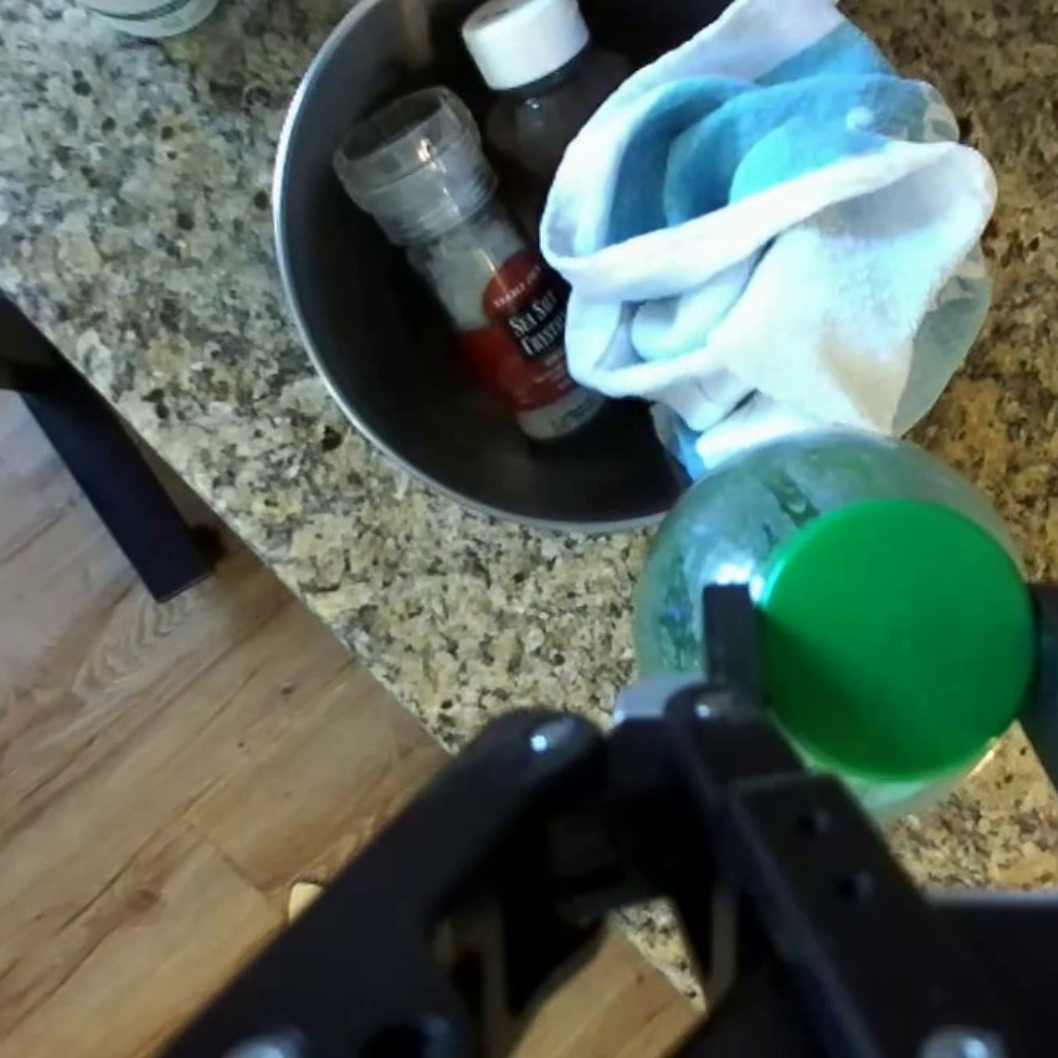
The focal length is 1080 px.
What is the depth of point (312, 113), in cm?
33.3
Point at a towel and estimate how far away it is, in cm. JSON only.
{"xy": [773, 193], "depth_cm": 31.7}
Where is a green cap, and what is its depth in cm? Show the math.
Position in the image: (891, 589)
Edge pixels: (887, 499), (908, 779)
Apparent size = √((908 - 887)² + (779 - 499)²) = 281 px
Real size ≈ 4.0 cm
Distance = focal length × real size / apparent size = 1080 × 4.0 / 281 = 15.4 cm
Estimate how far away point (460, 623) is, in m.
0.475
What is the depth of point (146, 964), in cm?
134.9
